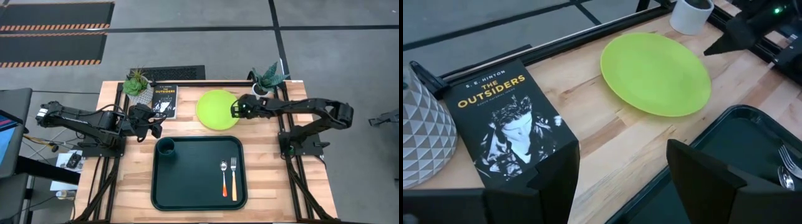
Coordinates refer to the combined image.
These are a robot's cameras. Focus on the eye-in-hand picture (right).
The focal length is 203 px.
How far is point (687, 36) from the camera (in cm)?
58.8
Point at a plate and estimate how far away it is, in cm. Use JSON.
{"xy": [656, 74], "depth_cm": 46.6}
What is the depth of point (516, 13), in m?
2.105
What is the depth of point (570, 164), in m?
0.084
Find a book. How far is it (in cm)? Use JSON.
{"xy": [505, 121], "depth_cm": 33.0}
